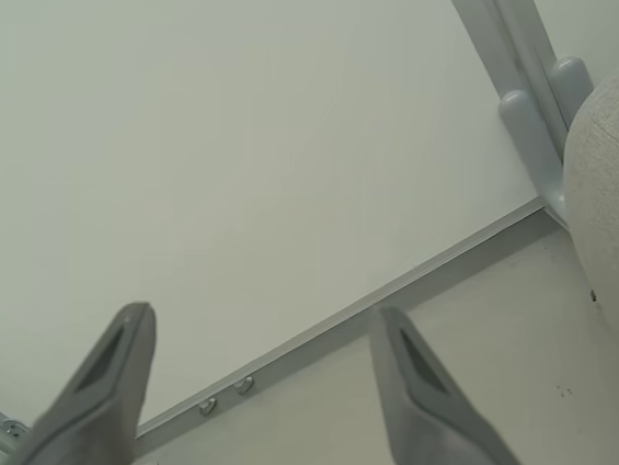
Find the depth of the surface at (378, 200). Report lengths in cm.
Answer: About 73.3 centimetres.
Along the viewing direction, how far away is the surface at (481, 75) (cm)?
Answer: About 67.3 centimetres.
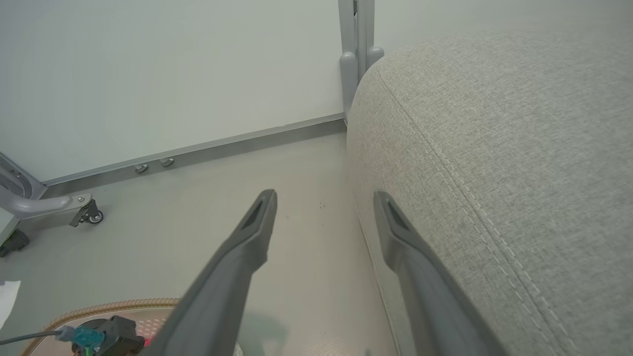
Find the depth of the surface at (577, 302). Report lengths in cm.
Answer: About 9.7 centimetres.
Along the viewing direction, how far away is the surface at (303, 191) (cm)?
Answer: About 57.9 centimetres.
